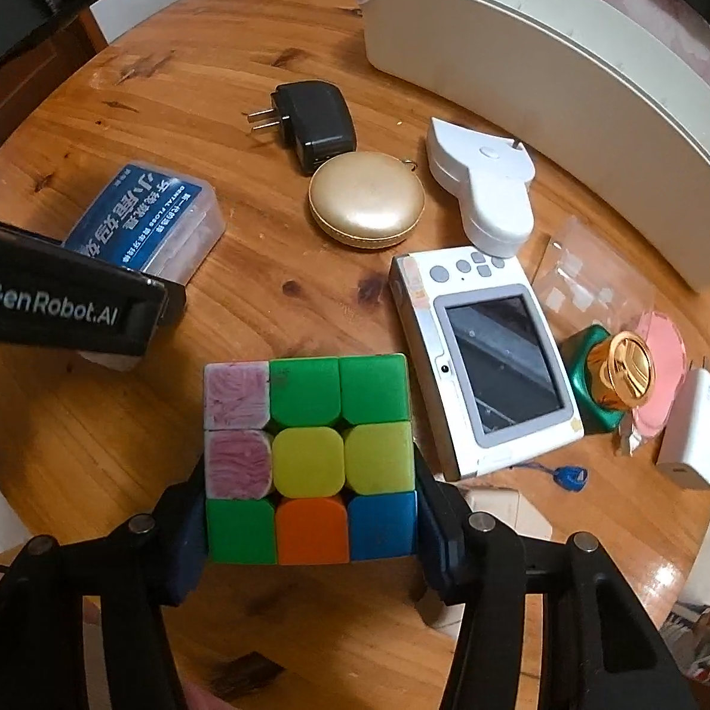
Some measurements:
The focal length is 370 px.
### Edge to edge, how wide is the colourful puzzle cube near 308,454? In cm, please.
1.7 cm, roughly.

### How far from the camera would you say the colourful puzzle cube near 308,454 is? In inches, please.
Somewhere near 3.4 in.

